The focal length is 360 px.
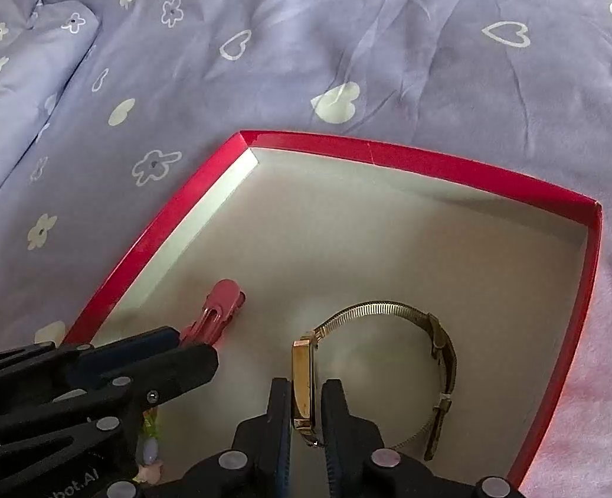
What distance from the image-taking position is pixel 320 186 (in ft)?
0.663

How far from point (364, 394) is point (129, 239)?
0.183m

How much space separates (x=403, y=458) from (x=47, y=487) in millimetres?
88

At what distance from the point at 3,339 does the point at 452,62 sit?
40.7 centimetres

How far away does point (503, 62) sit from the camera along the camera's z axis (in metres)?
0.193

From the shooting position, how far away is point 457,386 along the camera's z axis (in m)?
0.116

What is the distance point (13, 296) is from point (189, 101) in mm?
239

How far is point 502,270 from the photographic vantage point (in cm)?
13.5

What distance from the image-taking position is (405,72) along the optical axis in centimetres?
23.0

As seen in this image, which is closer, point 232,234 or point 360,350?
point 360,350

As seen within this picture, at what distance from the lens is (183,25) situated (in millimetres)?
355

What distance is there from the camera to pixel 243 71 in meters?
0.294

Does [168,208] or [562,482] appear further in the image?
[168,208]

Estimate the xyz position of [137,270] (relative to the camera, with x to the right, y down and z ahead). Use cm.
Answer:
(-9.9, 1.1, 19.8)

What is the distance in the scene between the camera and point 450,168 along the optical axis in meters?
0.156

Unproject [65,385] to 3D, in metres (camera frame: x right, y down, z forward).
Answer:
(-0.104, 0.056, 0.124)

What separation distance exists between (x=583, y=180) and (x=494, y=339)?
100mm

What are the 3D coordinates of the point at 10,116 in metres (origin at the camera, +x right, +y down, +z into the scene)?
(-0.439, -0.219, 0.386)

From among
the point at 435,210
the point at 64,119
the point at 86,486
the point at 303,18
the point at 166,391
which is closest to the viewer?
the point at 86,486

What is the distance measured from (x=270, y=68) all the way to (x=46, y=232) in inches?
9.83

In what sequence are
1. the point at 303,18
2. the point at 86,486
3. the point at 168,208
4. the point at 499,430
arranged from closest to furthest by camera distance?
the point at 86,486 → the point at 499,430 → the point at 168,208 → the point at 303,18

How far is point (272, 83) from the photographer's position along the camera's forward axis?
27.6cm

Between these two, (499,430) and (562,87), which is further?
(562,87)
